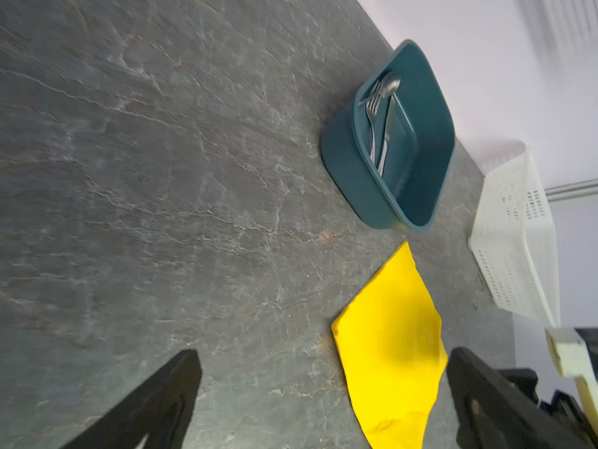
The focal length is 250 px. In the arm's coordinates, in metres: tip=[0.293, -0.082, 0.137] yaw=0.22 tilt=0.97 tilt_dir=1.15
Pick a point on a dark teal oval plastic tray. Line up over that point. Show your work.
Dark teal oval plastic tray: at (409, 201)
Spot straight below the gripper: (203, 331)
Offset right in the image ≈ 0.250 m
Offset up in the image ≈ 0.138 m
Image right, in the arm's axes = (cos(yaw), sin(yaw)) = (cos(0.22), sin(0.22)) = (0.976, 0.218)
Image up, in the arm's axes = (-sin(yaw), cos(yaw)) = (-0.218, 0.976)
Move = offset right * image right + offset up * image up = 0.250 * (0.976, 0.218) + 0.138 * (-0.218, 0.976) = (0.214, 0.189) m
Goal = tip + move = (0.293, -0.082) + (0.214, 0.189) = (0.507, 0.107) m
Length of the move = sqrt(0.214^2 + 0.189^2) = 0.286 m
Already lined up (within 0.02 m)? 0.286 >= 0.02, so no
